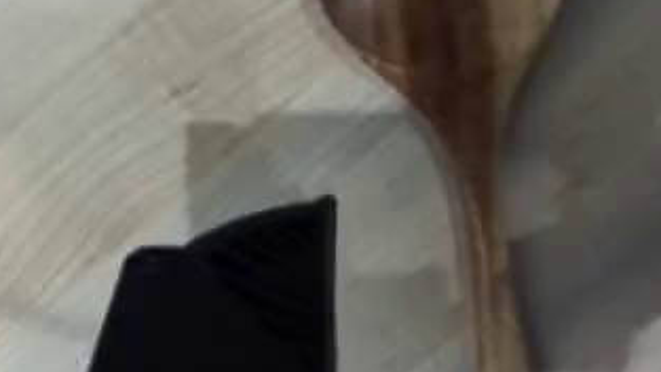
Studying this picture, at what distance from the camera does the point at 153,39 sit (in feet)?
0.688

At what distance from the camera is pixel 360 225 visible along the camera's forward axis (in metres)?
0.229

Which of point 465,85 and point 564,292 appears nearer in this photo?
point 465,85

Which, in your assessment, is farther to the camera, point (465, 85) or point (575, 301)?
point (575, 301)

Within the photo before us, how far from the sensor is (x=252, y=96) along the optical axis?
8.49 inches

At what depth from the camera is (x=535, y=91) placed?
220 millimetres

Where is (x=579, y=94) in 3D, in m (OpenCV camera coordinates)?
(0.072, -0.027, 0.221)

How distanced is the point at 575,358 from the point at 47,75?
182mm

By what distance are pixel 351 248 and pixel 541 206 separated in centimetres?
5.9

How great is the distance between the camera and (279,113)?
0.217 meters

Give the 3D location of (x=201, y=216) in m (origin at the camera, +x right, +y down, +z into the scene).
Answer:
(-0.038, 0.009, 0.226)

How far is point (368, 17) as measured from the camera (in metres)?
0.200

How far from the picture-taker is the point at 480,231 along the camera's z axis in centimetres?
22.4

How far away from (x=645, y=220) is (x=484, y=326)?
59mm

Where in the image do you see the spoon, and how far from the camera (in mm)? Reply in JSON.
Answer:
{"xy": [450, 5], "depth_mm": 201}

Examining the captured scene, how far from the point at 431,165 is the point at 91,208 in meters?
0.099

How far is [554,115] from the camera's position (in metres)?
0.223
